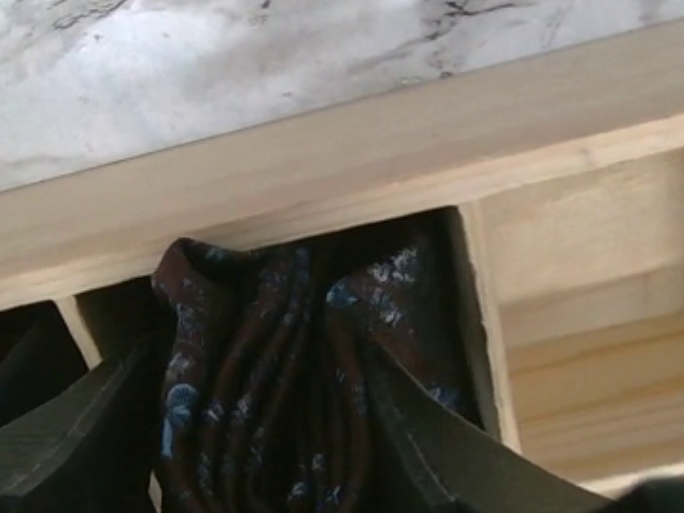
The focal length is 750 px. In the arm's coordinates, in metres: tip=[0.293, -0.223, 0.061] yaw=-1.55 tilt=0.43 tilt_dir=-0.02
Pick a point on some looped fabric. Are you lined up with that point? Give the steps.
Looped fabric: pixel (266, 458)
Spot straight below the gripper: (253, 354)
Error right in the picture ≈ 0.003 m
Error up in the picture ≈ -0.001 m
Picture right, in the arm's axes = (cos(yaw), sin(yaw)) = (cos(-1.55), sin(-1.55)) = (0.021, -1.000)
Picture up, in the arm's axes = (-sin(yaw), cos(yaw)) = (1.000, 0.021)
Move = error right × picture right + error up × picture up = 0.003 × (0.021, -1.000) + (-0.001) × (1.000, 0.021) = (-0.001, -0.003) m
Goal = tip + move = (0.293, -0.223) + (-0.001, -0.003) = (0.292, -0.226) m
Distance to move = √((-0.001)² + (-0.003)²) = 0.003 m
Lined up (within 0.02 m)? 0.003 < 0.02, so yes
